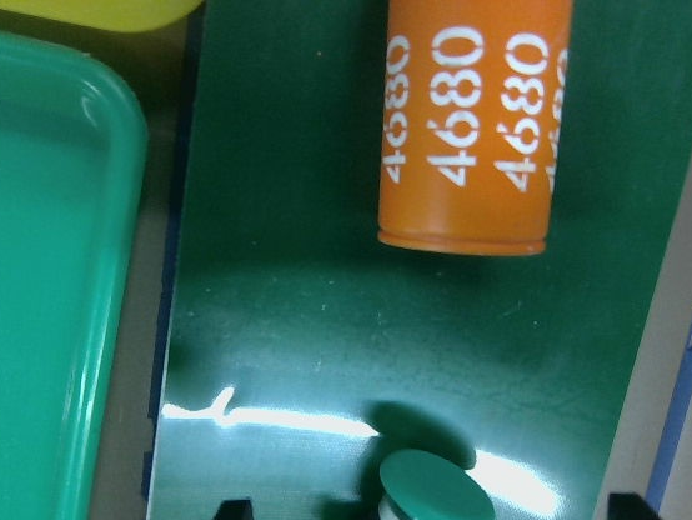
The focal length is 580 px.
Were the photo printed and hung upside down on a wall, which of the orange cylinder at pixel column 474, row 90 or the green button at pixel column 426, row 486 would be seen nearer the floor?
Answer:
The orange cylinder
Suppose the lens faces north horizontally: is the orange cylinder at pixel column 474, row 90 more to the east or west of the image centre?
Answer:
East
